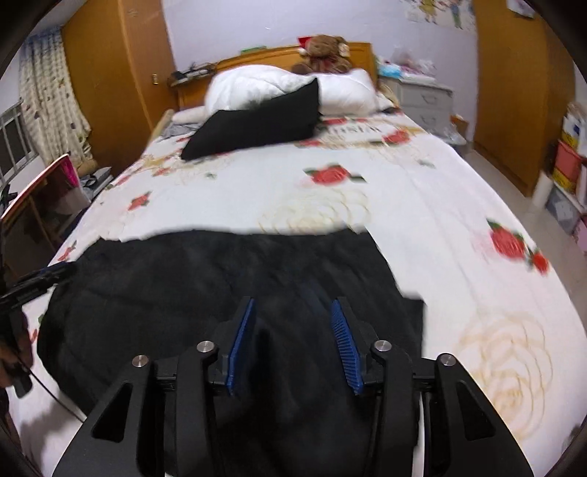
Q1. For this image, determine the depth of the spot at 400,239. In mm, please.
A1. Roughly 315 millimeters from the viewpoint.

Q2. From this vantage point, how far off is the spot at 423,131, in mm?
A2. 672 millimeters, roughly.

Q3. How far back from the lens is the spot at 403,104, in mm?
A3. 978 millimeters, roughly.

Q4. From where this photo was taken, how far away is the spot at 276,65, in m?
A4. Its depth is about 1.153 meters.

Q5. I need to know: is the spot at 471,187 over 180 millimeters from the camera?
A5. Yep.

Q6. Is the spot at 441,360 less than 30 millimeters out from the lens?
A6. Nope.

